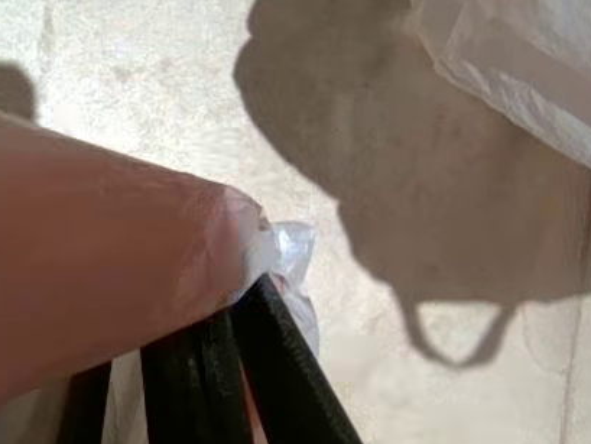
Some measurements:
Input: Quick one: depth of point (x=253, y=138), in centimetres? No need to be exact.
Output: 36 cm
Input: Find the depth of point (x=406, y=112). Report lengths in centimetres. No need to be exact.
Output: 39 cm
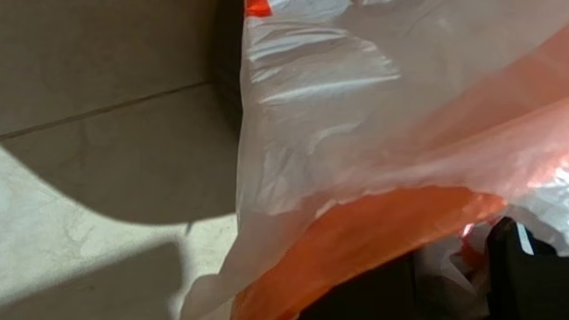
Input: Quick one: depth of point (x=52, y=249), in centimetres? No need to be exact.
Output: 40 cm
Input: Find the depth of point (x=120, y=102). Report lengths in centimetres. No need to be exact.
Output: 38 cm
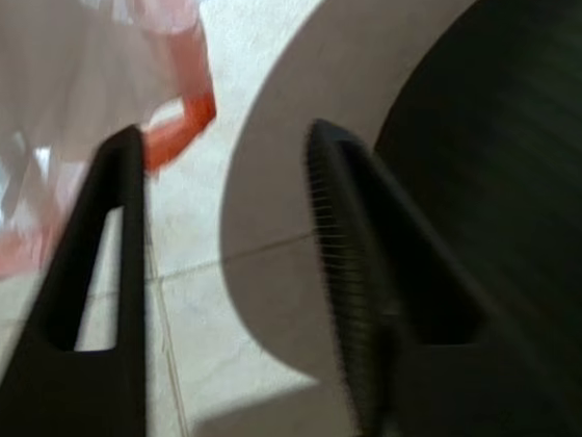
Input: Quick one: depth of point (x=521, y=124), in centimetres? No need to be exact.
Output: 24 cm
Input: Find the depth of point (x=245, y=331). Report lengths in centimetres. No need to be exact.
Output: 35 cm
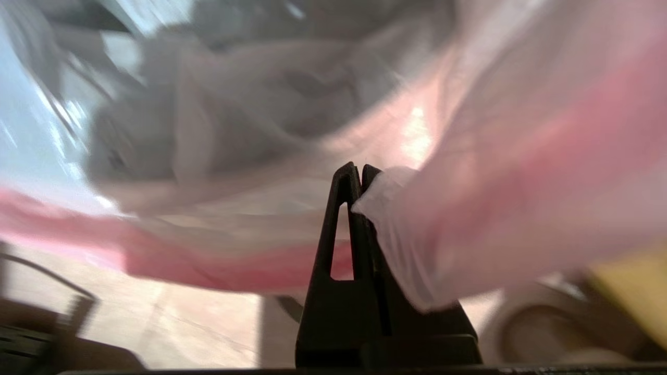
Input: Quick one: depth of point (x=649, y=286), in centimetres? No need to be exact.
Output: 40 cm
Input: Find the depth of point (x=128, y=310). Report lengths in centimetres. No need to be exact.
Output: 40 cm
